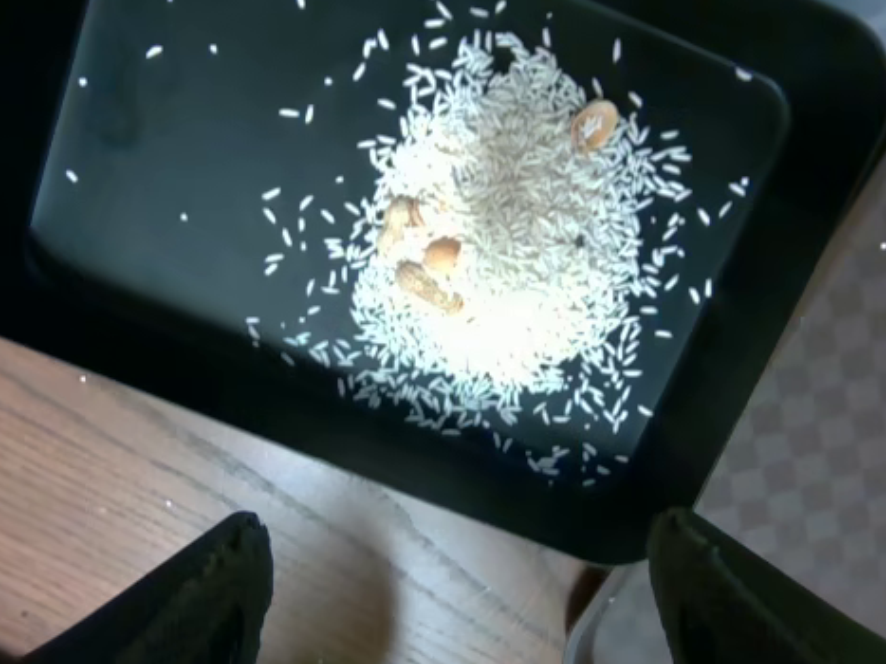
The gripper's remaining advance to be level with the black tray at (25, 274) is 144 millimeters.
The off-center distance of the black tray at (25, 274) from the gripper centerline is 161 millimeters left.
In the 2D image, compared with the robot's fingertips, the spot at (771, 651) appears lower.
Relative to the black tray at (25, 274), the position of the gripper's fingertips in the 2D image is lower.
